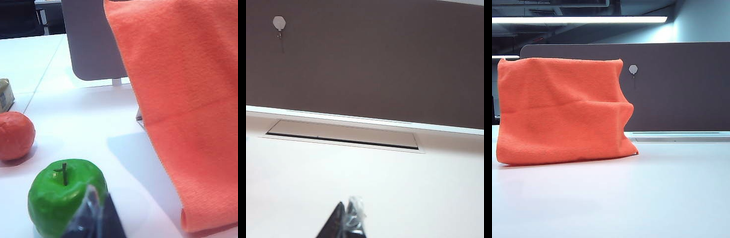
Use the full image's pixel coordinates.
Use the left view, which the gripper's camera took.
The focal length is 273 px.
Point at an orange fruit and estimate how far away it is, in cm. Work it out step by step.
Location: (8, 136)
Edges: (8, 111), (8, 161)
Span in the image = 161 - 111 = 50 px
Actual span ~ 7.2 cm
Distance from the camera = focal length * actual span / span in the image = 273 * 7.2 / 50 = 39.3 cm
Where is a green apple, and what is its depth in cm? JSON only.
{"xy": [63, 192], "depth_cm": 25.8}
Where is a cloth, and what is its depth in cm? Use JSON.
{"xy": [223, 99], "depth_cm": 30.3}
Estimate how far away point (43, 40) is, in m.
1.222
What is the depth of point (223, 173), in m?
0.294
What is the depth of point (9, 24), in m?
2.968
